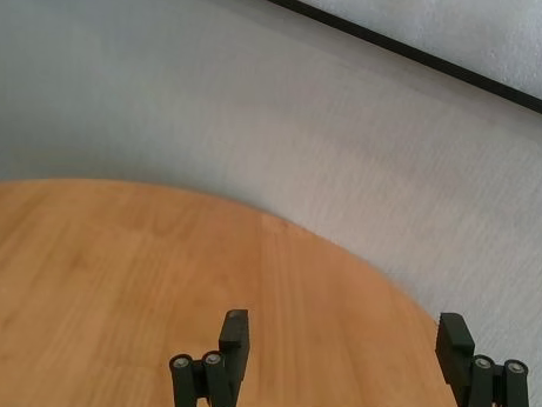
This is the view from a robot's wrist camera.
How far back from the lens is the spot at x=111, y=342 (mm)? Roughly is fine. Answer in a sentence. The photo places the spot at x=111, y=342 at a depth of 353 mm.
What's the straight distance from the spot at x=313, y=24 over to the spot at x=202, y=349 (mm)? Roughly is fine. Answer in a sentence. The distance separating the spot at x=313, y=24 and the spot at x=202, y=349 is roughly 351 mm.
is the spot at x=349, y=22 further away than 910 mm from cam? no
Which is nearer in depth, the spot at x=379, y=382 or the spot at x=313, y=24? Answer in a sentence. Between the spot at x=379, y=382 and the spot at x=313, y=24, the one that comes first in depth is the spot at x=379, y=382.
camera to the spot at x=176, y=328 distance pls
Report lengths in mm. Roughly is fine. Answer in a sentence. The depth of the spot at x=176, y=328 is 384 mm.
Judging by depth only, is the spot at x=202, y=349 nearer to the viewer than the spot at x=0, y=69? yes
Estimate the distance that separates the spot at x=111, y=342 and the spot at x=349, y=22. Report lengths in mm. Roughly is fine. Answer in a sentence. In the real scene, the spot at x=111, y=342 and the spot at x=349, y=22 are separated by 362 mm, point to point.
